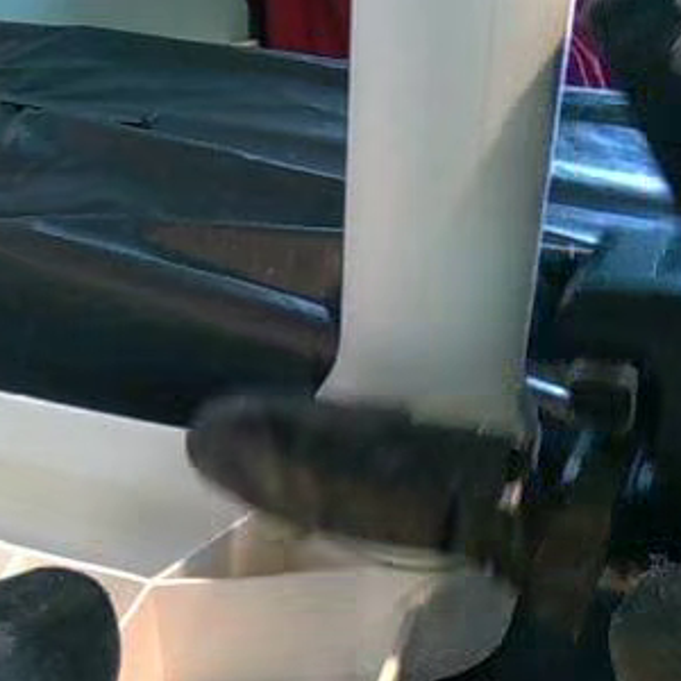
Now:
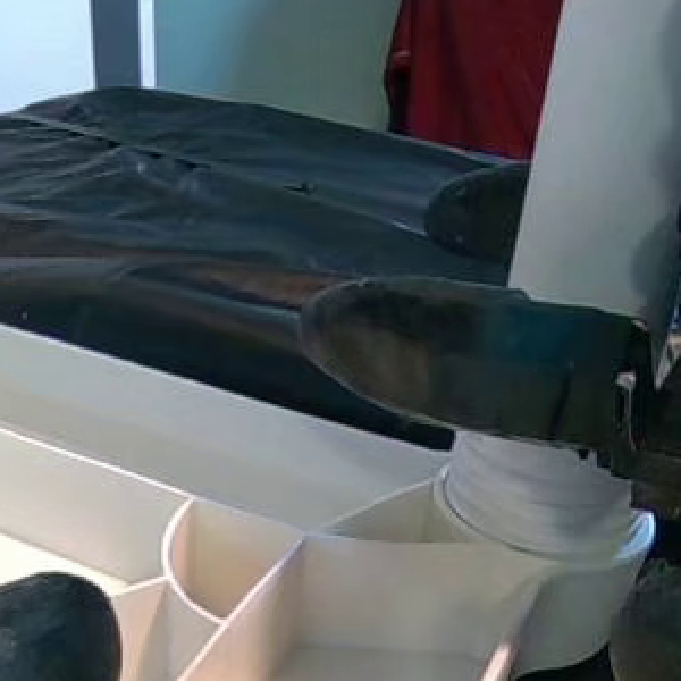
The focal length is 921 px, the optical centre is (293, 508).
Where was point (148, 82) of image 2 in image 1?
out of view
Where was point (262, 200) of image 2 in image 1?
[99, 143]
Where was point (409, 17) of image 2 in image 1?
out of view
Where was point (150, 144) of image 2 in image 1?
out of view
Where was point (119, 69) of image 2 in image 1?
out of view
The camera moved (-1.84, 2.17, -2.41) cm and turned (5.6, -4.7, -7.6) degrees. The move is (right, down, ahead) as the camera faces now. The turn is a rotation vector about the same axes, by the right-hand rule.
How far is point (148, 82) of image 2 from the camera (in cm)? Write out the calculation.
Match in image 1: out of view, so can't triangulate
Depth by eye ≈ 75.8 cm
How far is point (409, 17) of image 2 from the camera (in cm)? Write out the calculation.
Match in image 1: out of view, so can't triangulate
Depth by eye ≈ 107.3 cm
